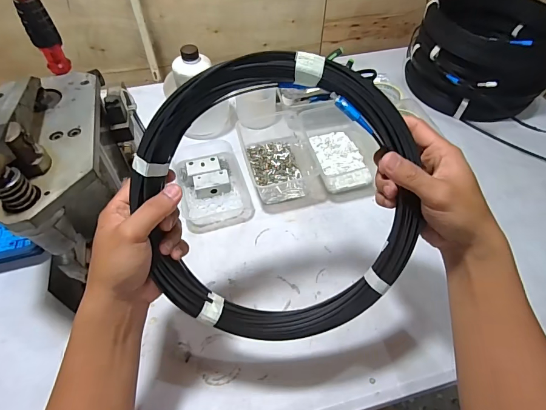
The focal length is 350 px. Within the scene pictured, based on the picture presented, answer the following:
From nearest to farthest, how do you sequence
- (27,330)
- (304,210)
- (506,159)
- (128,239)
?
1. (128,239)
2. (27,330)
3. (304,210)
4. (506,159)

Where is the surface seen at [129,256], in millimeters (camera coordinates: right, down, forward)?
(-123, 45, 298)

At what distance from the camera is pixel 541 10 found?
0.75 meters

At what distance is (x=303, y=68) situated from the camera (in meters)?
0.30

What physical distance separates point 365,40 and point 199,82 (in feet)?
2.86

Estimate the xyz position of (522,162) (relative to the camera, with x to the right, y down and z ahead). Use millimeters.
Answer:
(484, -83, 671)

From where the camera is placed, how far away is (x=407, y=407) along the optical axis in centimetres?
104.1

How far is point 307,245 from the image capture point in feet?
1.87

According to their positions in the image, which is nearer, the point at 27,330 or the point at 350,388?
the point at 350,388

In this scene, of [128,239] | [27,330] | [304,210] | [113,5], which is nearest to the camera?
[128,239]

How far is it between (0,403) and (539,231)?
2.682 feet

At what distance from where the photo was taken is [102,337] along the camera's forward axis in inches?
11.93

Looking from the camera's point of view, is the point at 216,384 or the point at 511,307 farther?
the point at 216,384

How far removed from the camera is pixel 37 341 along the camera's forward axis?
47.2 centimetres

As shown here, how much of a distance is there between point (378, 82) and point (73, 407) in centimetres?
79.0

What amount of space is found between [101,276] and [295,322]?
0.19 meters

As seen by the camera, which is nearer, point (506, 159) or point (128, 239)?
point (128, 239)

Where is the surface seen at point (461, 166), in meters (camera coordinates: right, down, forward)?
(0.174, -0.036, 0.320)

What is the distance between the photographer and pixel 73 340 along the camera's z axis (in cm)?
30.2

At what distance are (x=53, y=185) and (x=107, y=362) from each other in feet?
0.60

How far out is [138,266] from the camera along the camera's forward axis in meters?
0.31

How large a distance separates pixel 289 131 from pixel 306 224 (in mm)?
225

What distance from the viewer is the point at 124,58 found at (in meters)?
0.87
